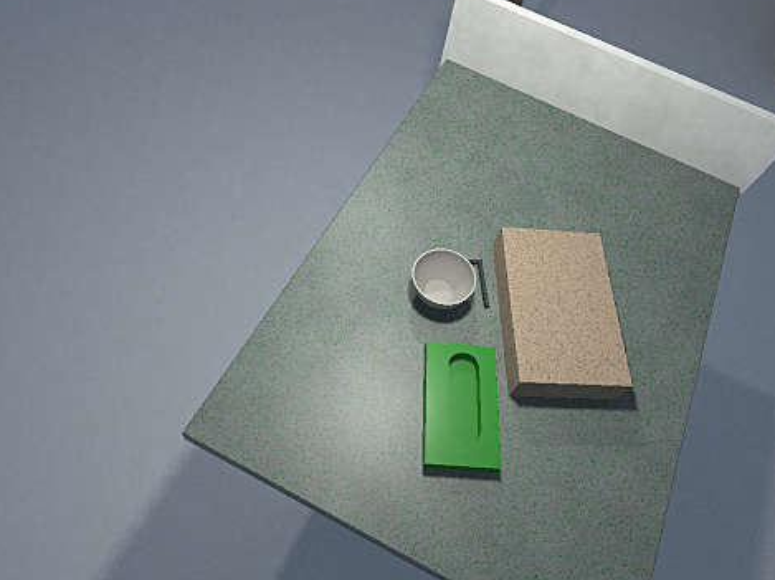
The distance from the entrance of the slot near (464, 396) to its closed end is 2 centimeters.
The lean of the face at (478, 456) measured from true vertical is 90°.
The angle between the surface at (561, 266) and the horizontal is 0°.
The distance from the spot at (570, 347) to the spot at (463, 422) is 18 centimeters.
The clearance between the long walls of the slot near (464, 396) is 4 centimeters.
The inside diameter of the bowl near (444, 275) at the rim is 9 centimeters.
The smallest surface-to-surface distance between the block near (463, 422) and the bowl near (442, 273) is 5 centimeters.
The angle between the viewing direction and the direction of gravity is 30°.
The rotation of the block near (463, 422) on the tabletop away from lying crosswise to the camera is 87°.
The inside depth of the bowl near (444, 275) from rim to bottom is 5 centimeters.
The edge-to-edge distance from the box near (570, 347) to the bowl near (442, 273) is 5 centimeters.
